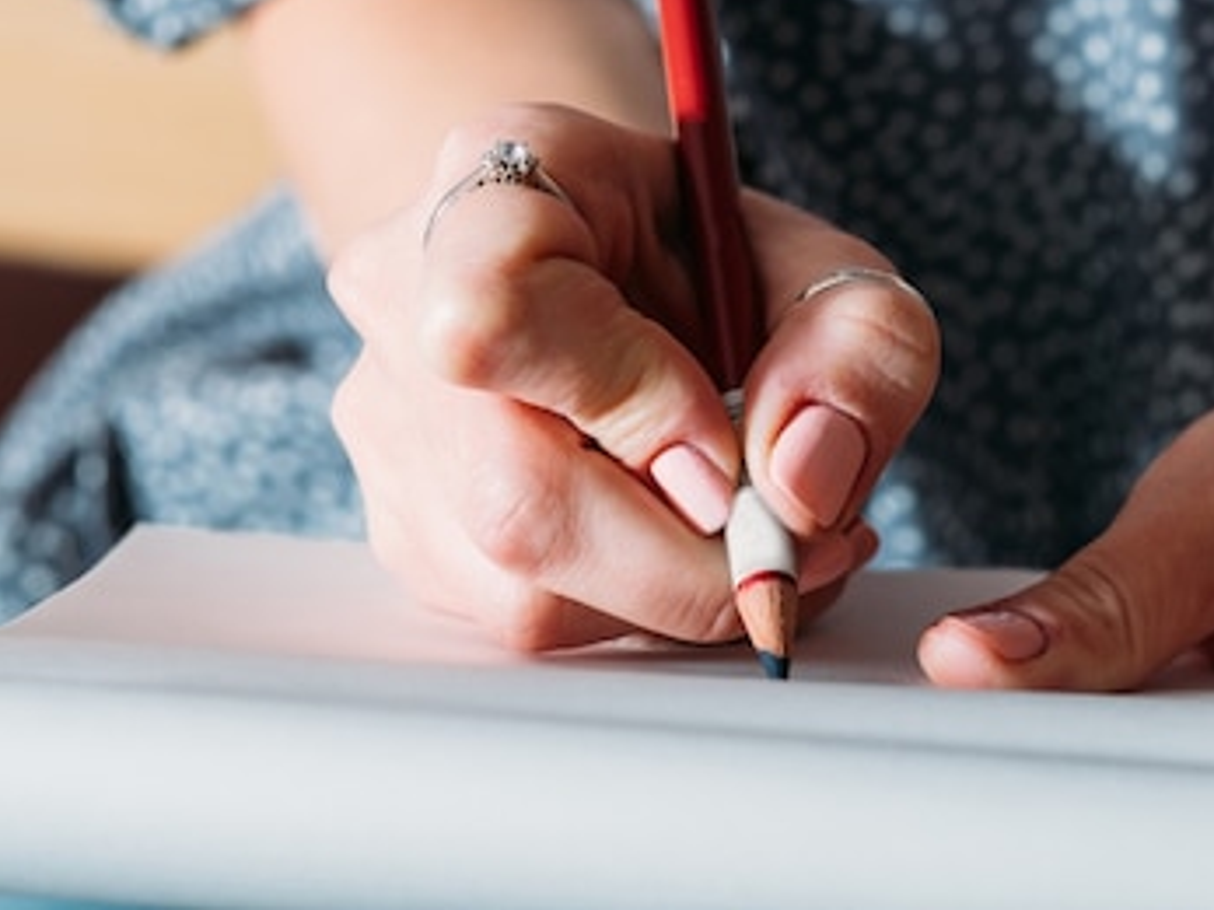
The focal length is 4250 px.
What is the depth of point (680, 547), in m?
0.619
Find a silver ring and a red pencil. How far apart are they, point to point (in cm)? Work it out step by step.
Silver ring: pixel (498, 173), depth ≈ 61.8 cm
Red pencil: pixel (708, 159), depth ≈ 65.2 cm
Offset in the image plane ≈ 2.8 cm
Depth offset = 65.2 − 61.8 = 3.4 cm
Straight-line distance = √(offset in the image plane² + depth offset²) = √(2.8² + 3.4²) = 4.4 cm
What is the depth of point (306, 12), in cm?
80.3
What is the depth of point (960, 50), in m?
0.830
